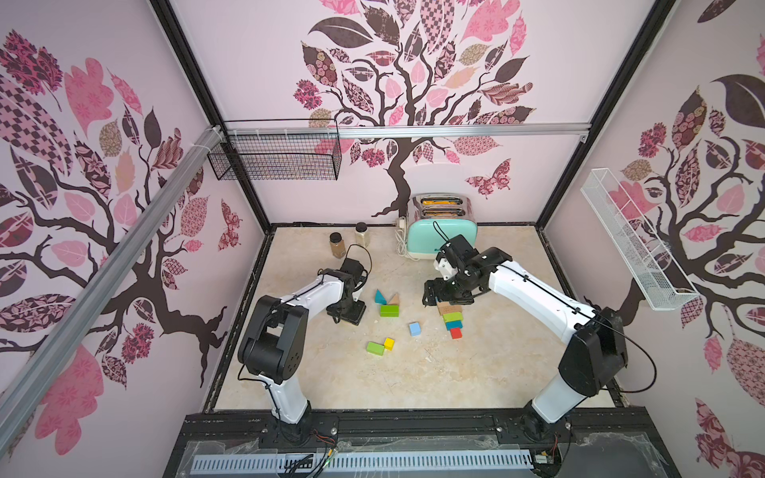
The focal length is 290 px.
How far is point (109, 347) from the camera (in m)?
0.576
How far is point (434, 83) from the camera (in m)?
0.855
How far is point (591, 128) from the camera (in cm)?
92.8
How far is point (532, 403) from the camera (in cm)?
65.2
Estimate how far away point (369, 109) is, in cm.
91.5
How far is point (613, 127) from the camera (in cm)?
89.2
